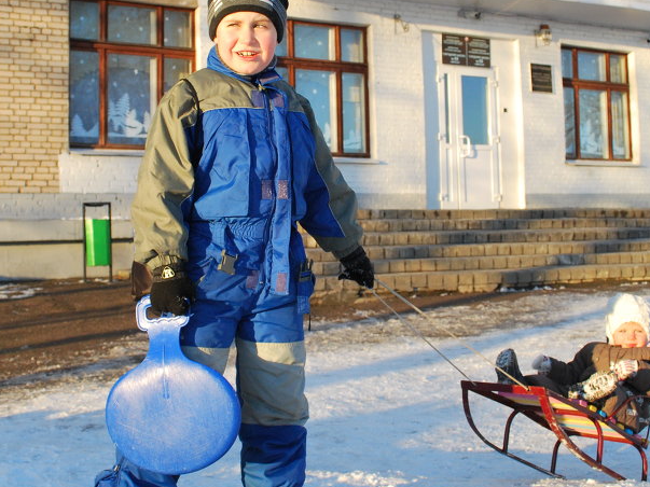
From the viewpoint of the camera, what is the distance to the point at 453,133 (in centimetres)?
1298

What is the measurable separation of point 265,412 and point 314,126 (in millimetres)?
917

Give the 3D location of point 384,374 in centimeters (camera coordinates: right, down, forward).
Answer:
(38, 83, 571)

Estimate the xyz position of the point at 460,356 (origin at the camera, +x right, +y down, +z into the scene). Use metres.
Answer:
(0.95, 0.79, 6.29)

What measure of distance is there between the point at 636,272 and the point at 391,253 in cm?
300

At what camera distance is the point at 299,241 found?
2.76m

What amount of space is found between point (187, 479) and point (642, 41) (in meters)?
13.4

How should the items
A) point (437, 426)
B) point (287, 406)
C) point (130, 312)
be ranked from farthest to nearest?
point (130, 312) > point (437, 426) > point (287, 406)

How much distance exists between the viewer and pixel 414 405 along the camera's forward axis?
4.99 m

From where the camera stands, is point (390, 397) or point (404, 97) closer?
point (390, 397)

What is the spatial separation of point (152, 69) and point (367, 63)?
10.2 ft

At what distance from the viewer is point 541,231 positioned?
37.4 ft

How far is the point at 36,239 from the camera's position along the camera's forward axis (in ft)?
32.4

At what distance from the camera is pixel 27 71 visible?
33.0 feet

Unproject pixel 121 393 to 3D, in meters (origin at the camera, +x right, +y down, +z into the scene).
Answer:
(-0.55, 0.40, 2.41)

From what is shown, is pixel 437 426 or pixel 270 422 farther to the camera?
pixel 437 426

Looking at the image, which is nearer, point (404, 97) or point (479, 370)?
point (479, 370)

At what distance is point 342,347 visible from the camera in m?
6.56

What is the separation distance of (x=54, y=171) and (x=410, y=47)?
535 cm

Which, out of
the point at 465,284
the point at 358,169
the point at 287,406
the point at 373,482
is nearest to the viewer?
the point at 287,406

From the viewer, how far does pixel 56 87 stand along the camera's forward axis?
1019cm

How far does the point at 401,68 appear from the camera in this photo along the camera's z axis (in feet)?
40.9

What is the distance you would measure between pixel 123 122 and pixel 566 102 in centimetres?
722
